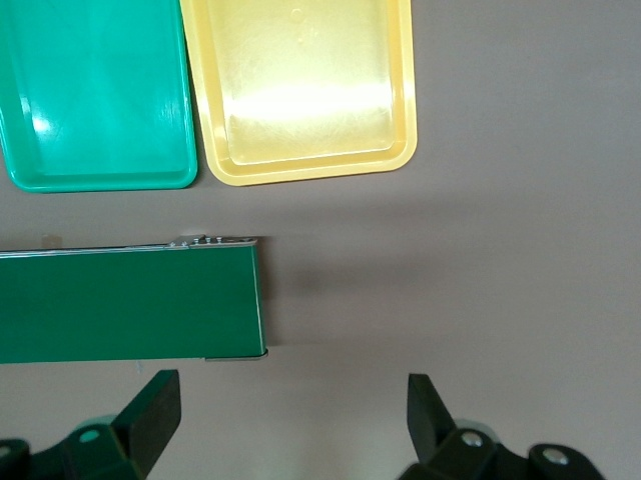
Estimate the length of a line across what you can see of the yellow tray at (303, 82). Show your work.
Real size ≈ 26.5 cm
Edges: (197, 93), (414, 82)
Size in pixels = sqrt((414 - 197)^2 + (93 - 82)^2) = 217 px
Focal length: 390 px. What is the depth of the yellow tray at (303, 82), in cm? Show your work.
Distance = focal length * real size / size in pixels = 390 * 26.5 / 217 = 47.6 cm
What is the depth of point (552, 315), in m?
0.554
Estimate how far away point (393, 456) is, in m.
0.619
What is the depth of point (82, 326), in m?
0.502
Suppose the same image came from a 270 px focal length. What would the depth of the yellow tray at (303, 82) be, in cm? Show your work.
Distance = focal length * real size / size in pixels = 270 * 26.5 / 217 = 33.0 cm
